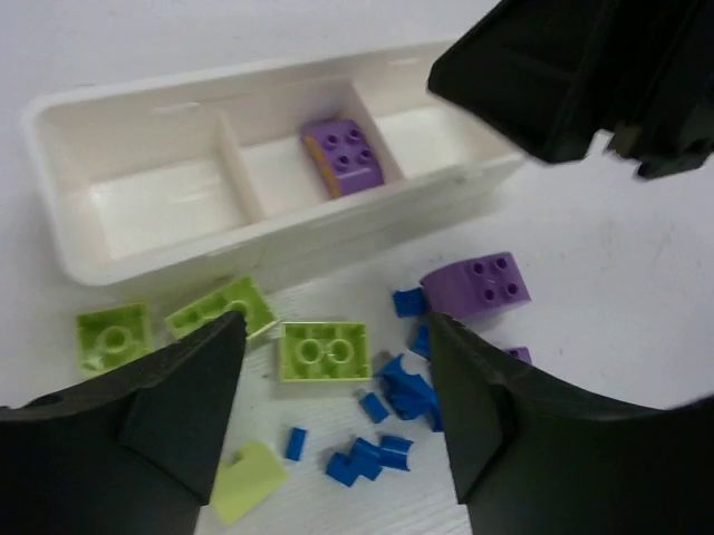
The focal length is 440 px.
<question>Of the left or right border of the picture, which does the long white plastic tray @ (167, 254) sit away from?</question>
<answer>right</answer>
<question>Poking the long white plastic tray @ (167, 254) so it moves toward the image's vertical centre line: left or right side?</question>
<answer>left</answer>
